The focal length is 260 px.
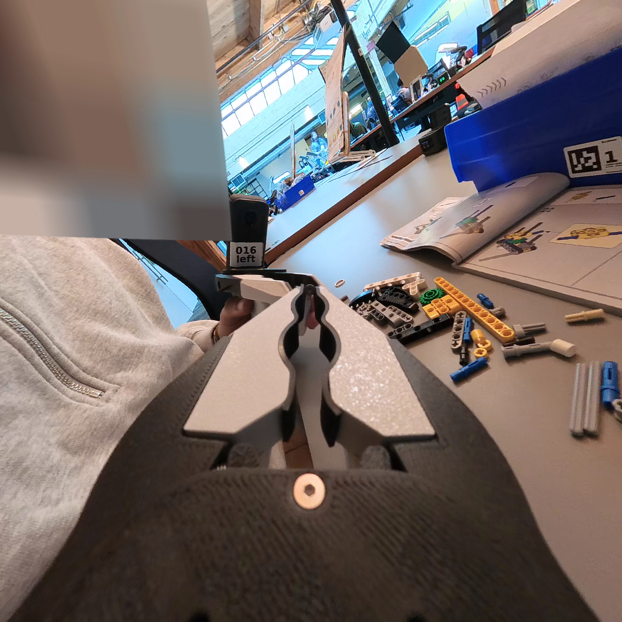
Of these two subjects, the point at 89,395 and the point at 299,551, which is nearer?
the point at 299,551

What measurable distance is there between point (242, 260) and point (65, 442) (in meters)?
0.22

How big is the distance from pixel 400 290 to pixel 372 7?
24.268ft

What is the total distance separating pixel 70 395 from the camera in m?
0.17

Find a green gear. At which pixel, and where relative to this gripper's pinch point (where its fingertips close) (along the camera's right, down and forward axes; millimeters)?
[429, 296], offset (109, 1, 87)

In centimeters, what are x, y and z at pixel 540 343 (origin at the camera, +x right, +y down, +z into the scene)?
(13.4, 1.9, 15.2)

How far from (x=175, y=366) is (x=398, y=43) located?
3.11 meters

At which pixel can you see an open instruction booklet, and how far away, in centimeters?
(539, 249), 21.1 centimeters

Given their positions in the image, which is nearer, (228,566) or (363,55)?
(228,566)

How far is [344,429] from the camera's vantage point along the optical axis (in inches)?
2.81

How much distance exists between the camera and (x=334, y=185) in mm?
1339

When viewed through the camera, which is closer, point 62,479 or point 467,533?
point 467,533

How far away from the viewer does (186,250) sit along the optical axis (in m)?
1.32

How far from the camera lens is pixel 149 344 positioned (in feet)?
0.79

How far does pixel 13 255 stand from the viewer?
0.18 metres

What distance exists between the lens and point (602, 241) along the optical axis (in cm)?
18.3

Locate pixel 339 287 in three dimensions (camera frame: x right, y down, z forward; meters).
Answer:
(0.042, -0.034, 0.388)

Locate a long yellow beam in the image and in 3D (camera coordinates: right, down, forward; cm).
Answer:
(474, 310), at (12.4, 0.0, 19.7)

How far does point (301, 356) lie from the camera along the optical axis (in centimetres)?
29.9

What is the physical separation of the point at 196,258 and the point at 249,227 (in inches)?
46.86

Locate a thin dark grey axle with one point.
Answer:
(307, 305)
